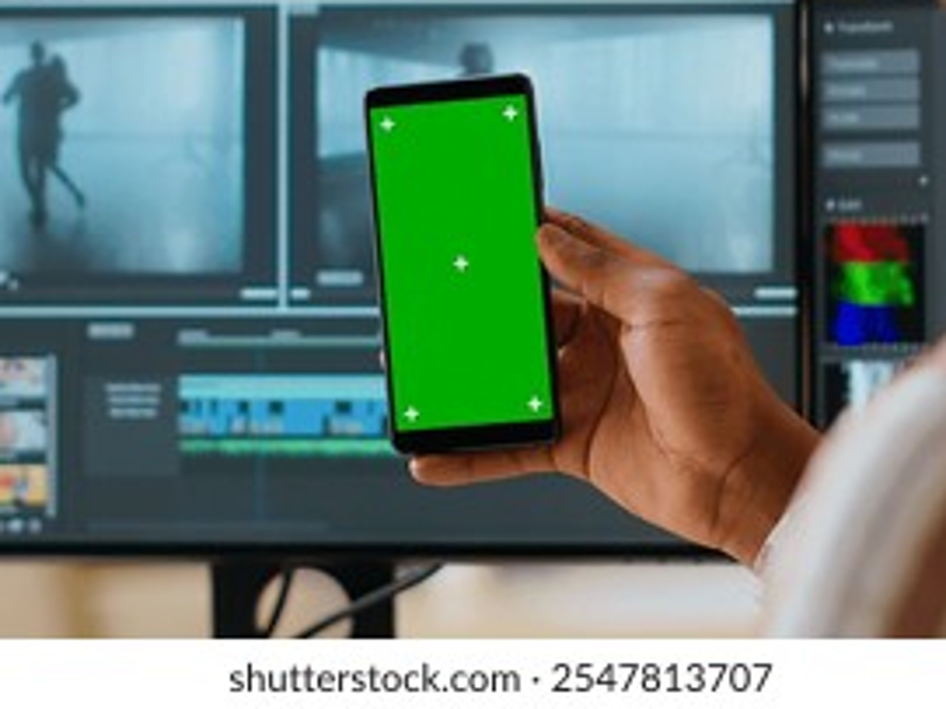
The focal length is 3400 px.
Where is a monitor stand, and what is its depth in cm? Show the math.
Position in the image: (263, 574)
Opposite edges: (214, 595), (392, 598)
Apparent size = √((392 - 214)² + (598 - 595)²) = 178 px
Actual size ≈ 9.6 cm
Depth = focal length · actual size / apparent size = 3400 · 9.6 / 178 = 183.4 cm
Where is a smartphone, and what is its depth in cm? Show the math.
Position in the image: (462, 263)
Opposite edges: (448, 82), (476, 448)
Apparent size = √((476 - 448)² + (448 - 82)²) = 367 px
Actual size ≈ 18.1 cm
Depth = focal length · actual size / apparent size = 3400 · 18.1 / 367 = 167.7 cm
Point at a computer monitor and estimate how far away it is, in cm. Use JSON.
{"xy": [214, 239], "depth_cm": 180.6}
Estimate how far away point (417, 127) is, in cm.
167.6
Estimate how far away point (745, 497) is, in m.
1.635
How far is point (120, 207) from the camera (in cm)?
181.2
